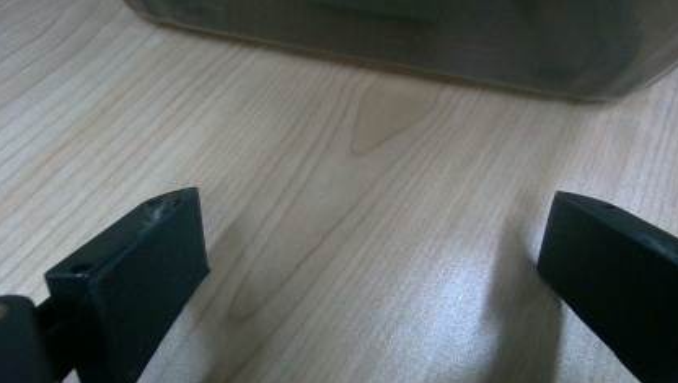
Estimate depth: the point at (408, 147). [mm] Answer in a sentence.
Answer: From the viewpoint of this photo, the point at (408, 147) is 113 millimeters away.
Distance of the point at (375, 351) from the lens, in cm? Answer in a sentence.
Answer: Seen from the camera, the point at (375, 351) lies at a depth of 8.7 centimeters.
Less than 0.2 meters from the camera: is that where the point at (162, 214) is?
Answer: Yes.
